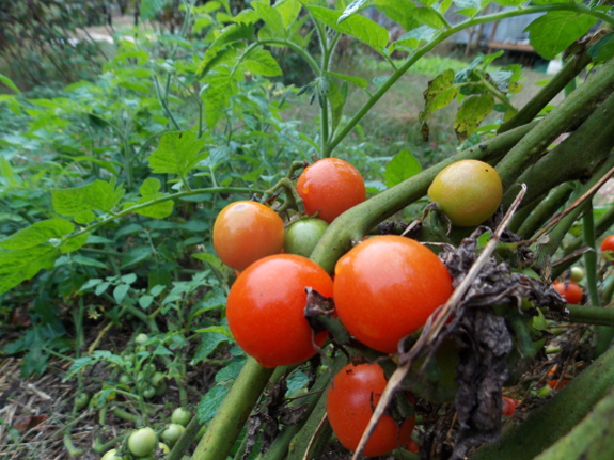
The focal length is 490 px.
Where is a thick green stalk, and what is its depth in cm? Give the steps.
Position in the image: (398, 200)
Opposite edges: (311, 257), (533, 123)
Size in pixels = √((533 - 311)² + (257 - 123)²) = 259 px
Physical size ≈ 8.4 cm
Distance from the camera = focal length · physical size / size in pixels = 490 · 8.4 / 259 = 15.9 cm
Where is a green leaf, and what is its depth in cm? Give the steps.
Position in the image: (353, 27)
Opposite edges: (309, 9), (387, 41)
Size in pixels = √((387 - 309)² + (41 - 9)²) = 84 px
Physical size ≈ 3.6 cm
Distance from the camera = focal length · physical size / size in pixels = 490 · 3.6 / 84 = 21.0 cm
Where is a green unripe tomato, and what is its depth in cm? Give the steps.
Position in the image: (467, 192)
Opposite edges: (428, 192), (502, 191)
Size in pixels = √((502 - 428)² + (192 - 191)²) = 74 px
Physical size ≈ 2.4 cm
Distance from the camera = focal length · physical size / size in pixels = 490 · 2.4 / 74 = 15.9 cm
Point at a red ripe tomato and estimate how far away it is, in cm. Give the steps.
Position in the image: (389, 289)
Opposite edges: (343, 322), (436, 255)
Size in pixels = √((436 - 343)² + (322 - 255)²) = 115 px
Physical size ≈ 2.9 cm
Distance from the camera = focal length · physical size / size in pixels = 490 · 2.9 / 115 = 12.4 cm
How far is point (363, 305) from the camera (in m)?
0.121
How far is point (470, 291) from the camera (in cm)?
11.5
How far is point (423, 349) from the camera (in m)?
0.113
